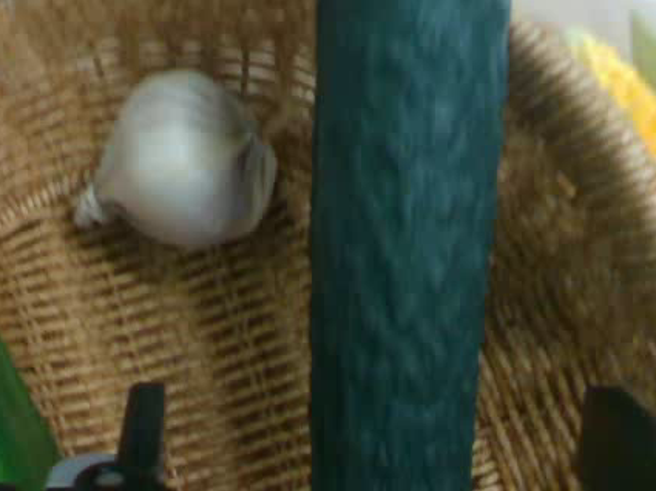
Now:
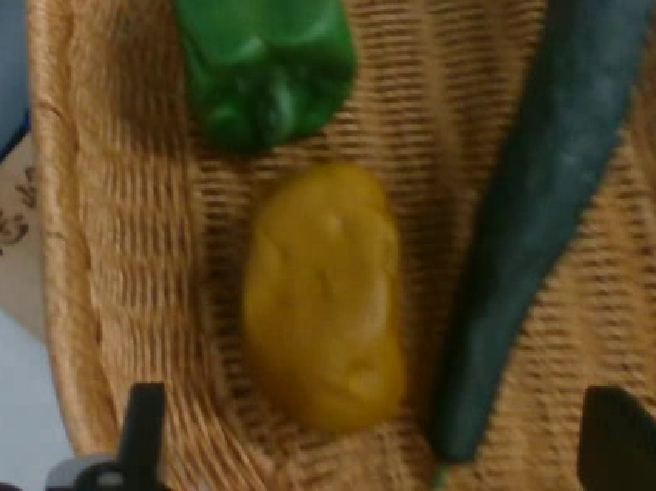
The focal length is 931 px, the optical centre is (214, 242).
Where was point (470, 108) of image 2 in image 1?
[278, 488]
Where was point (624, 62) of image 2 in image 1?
out of view
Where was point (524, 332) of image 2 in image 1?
out of view
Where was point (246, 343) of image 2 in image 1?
out of view
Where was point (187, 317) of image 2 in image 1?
out of view
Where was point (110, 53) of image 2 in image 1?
out of view
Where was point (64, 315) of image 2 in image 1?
out of view
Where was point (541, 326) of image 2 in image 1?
out of view
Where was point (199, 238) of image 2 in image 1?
out of view
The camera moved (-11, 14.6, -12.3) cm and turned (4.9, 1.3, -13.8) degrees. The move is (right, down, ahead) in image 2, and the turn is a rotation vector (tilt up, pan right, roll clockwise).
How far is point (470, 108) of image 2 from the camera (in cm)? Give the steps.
In image 1: (278, 488)
Lens distortion: small
Corrected for the turn = (278, 488) rotated by (-4.9, -1.3, 13.8) degrees = (187, 580)
Disparity in y = 580 − 108 = 472 px
Pixels from centre = 580 − 242 = 338 px
Depth = (focal length × move down − pixels from centre × move ahead) ÷ disparity = (931 × 14.6 − 338 × (-12.3)) ÷ 472 = (13592.6 − (-4157.4)) ÷ 472 = 17750 ÷ 472 = 37.6 cm
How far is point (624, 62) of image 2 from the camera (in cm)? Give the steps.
In image 1: out of view, so can't triangulate
Estimated depth ≈ 30.7 cm
